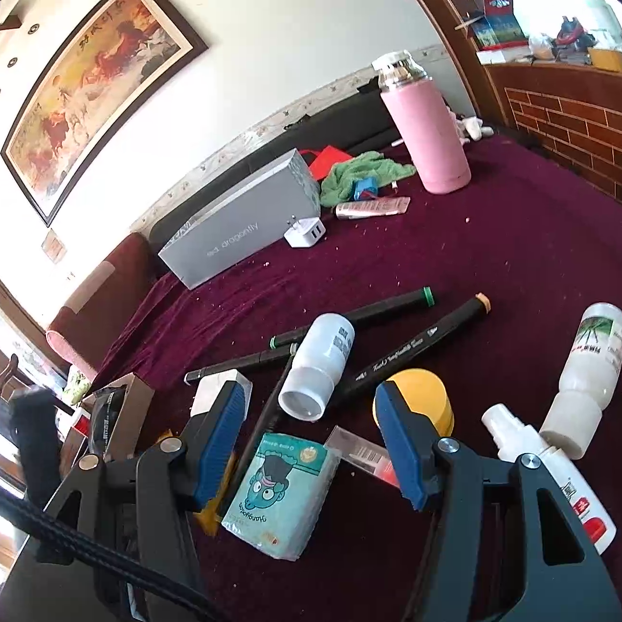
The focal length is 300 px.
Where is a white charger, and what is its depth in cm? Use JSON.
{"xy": [305, 233], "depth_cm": 37.0}
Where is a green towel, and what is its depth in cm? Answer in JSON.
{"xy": [361, 175], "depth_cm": 43.3}
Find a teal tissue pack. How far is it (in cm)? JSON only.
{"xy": [283, 493], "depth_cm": 14.3}
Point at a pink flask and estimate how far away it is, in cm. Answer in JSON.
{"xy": [428, 129], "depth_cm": 25.6}
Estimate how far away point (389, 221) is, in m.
0.326
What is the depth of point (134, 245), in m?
1.629
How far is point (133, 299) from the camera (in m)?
1.501
